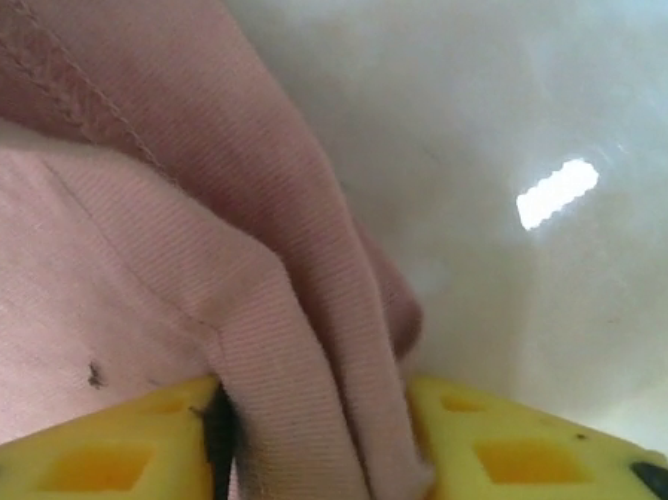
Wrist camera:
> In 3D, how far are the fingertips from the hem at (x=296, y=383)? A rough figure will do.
approx. 0.02m
